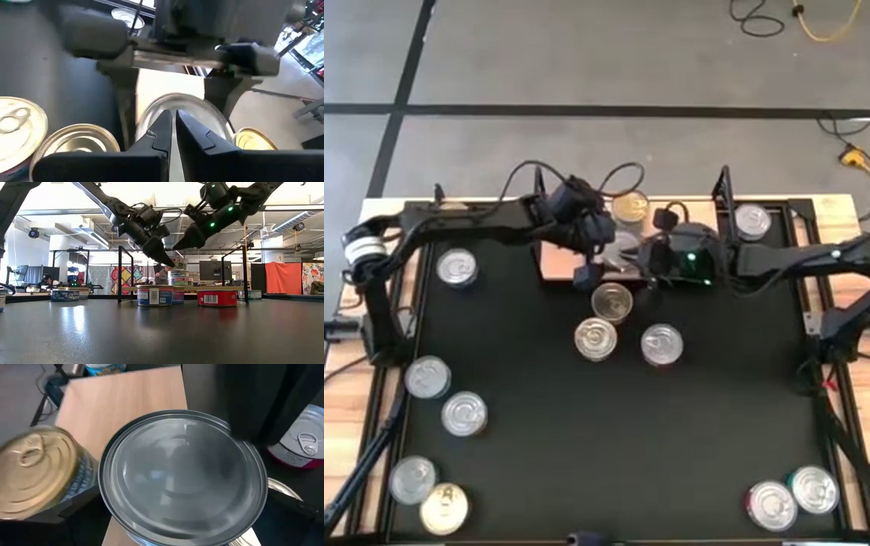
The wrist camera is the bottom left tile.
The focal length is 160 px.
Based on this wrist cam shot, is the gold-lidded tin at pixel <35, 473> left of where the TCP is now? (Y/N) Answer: Y
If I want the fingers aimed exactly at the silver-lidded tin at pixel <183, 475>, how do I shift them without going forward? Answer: 0.1 centimeters to the right, 1.7 centimeters up
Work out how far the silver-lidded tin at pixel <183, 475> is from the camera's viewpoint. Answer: 8.6 centimeters
